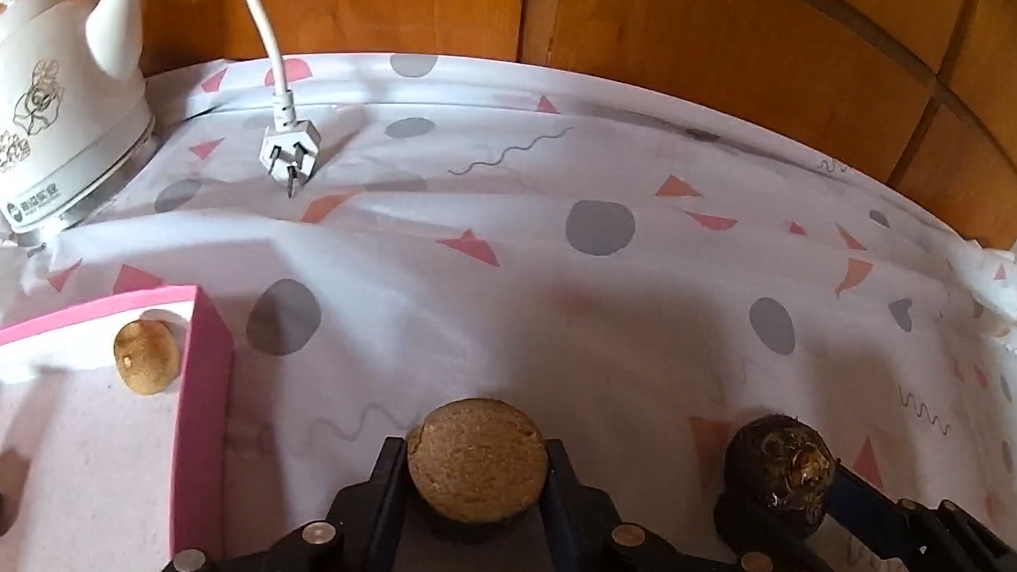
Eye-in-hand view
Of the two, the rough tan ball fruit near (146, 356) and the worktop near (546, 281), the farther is the worktop.
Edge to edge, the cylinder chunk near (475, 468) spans 3 cm.
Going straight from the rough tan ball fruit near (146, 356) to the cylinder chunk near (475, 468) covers 11 cm.
